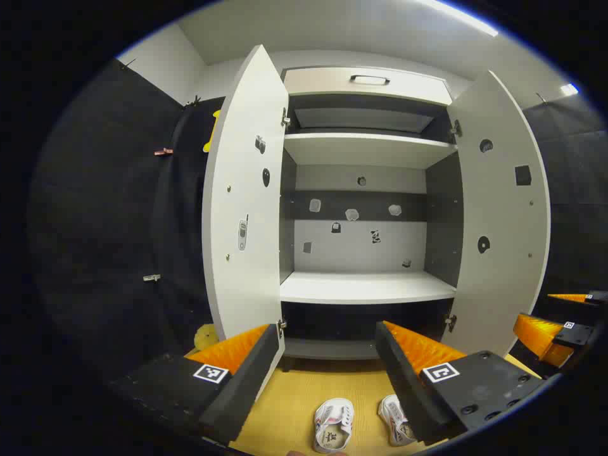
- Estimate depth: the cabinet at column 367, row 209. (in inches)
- approx. 26.2 inches
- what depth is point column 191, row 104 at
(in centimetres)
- approx. 86.4 centimetres
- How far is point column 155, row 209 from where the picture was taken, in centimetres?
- approx. 79.6 centimetres
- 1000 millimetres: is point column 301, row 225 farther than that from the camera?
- no
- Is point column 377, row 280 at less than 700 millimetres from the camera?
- yes
